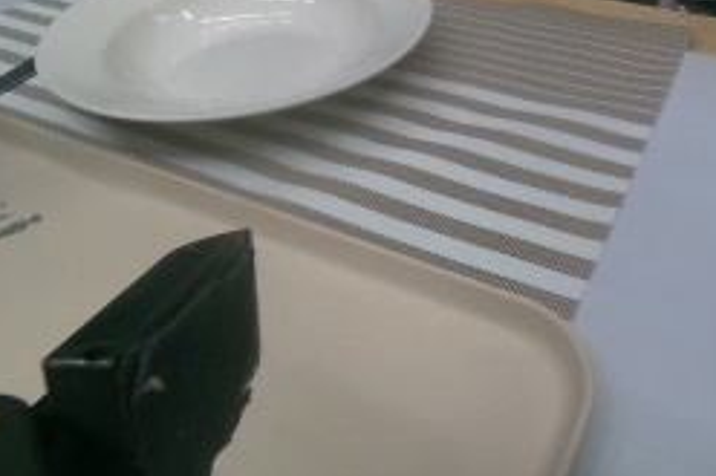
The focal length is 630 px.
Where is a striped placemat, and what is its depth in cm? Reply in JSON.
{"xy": [460, 162], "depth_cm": 30.2}
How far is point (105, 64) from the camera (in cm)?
33.6
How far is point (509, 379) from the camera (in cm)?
21.3
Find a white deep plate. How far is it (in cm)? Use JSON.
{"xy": [235, 33], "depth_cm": 39.4}
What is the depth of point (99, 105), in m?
0.288
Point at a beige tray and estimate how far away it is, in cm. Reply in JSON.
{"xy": [394, 468], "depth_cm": 19.1}
